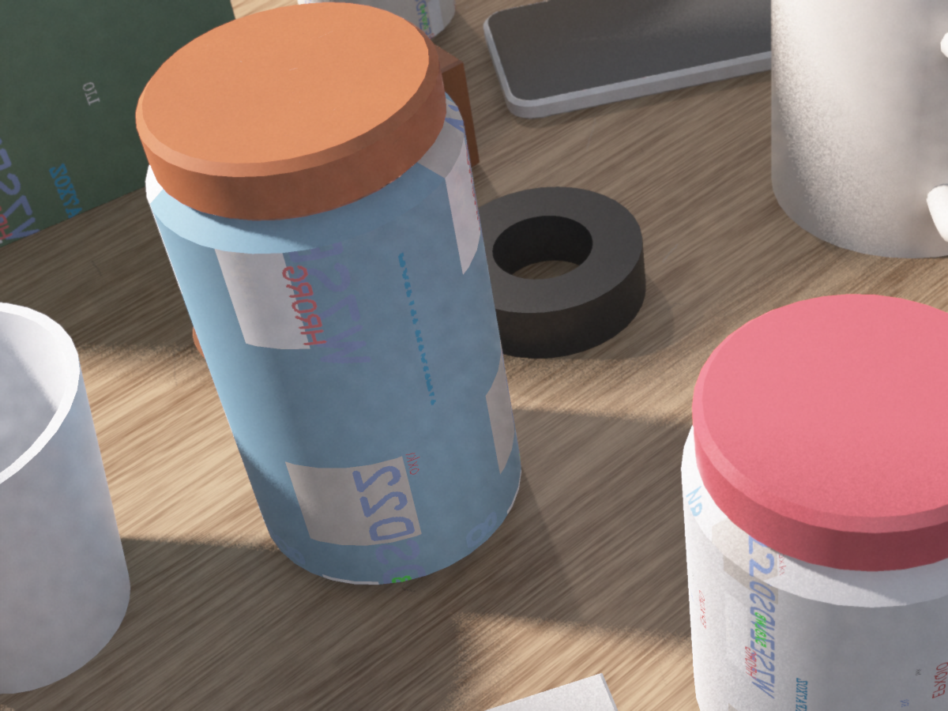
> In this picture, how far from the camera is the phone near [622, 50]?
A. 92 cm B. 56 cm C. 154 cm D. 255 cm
B
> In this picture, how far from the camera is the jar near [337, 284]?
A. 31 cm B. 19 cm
A
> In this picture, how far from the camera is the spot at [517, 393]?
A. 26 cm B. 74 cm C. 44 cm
C
